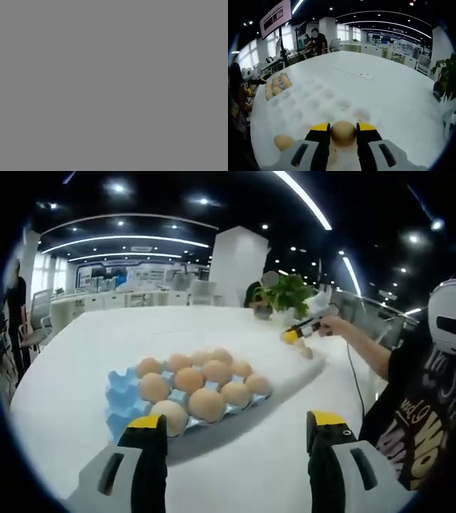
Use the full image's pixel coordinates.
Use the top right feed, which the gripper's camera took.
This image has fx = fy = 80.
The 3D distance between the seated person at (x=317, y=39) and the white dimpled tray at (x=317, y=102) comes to 87.7 inches.
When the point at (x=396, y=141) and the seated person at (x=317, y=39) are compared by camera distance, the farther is the seated person at (x=317, y=39).
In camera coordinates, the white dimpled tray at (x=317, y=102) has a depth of 7.4 inches.
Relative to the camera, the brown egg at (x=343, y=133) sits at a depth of 3.5 inches.
